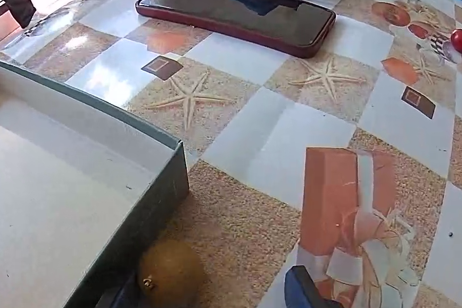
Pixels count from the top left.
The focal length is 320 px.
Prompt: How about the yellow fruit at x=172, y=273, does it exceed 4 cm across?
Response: no

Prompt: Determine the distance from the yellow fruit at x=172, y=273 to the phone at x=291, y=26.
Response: around 19.3 cm

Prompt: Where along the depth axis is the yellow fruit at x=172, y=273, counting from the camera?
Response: around 11.0 cm

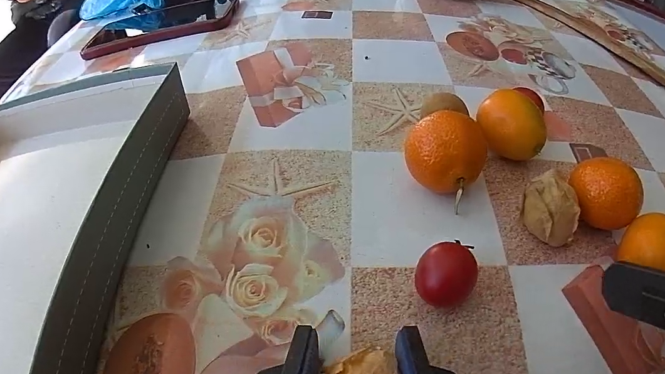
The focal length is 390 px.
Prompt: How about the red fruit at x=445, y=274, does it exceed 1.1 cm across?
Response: yes

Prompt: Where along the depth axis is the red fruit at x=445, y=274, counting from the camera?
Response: around 12.6 cm

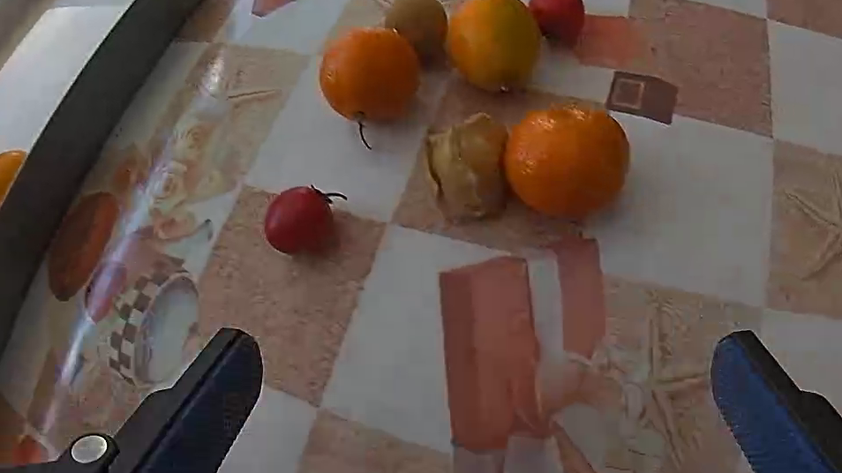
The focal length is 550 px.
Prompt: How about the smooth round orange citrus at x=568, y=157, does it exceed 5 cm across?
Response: no

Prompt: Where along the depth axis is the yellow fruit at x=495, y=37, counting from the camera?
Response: around 18.4 cm

